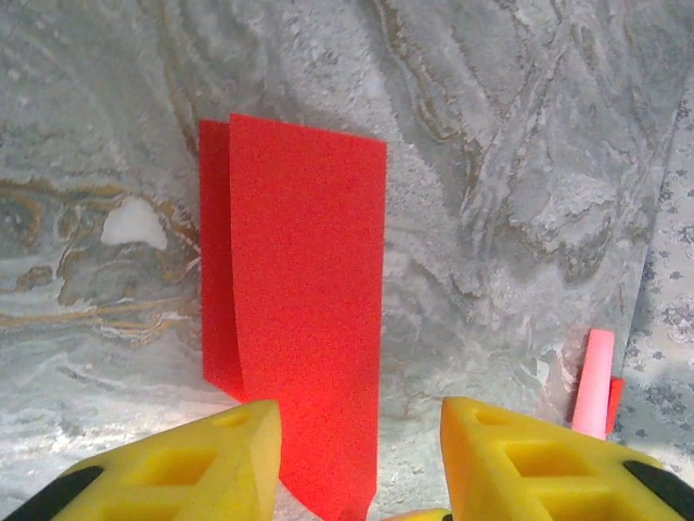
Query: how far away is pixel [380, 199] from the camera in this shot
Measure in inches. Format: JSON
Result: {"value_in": 8.2}
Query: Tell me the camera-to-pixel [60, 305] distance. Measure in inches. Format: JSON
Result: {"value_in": 5.5}
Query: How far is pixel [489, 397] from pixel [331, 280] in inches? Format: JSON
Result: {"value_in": 8.2}
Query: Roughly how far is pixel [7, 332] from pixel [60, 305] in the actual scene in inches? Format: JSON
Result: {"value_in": 0.6}
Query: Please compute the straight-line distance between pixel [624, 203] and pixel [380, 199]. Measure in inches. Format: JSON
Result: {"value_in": 14.5}
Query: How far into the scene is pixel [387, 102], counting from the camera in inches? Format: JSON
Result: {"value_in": 8.5}
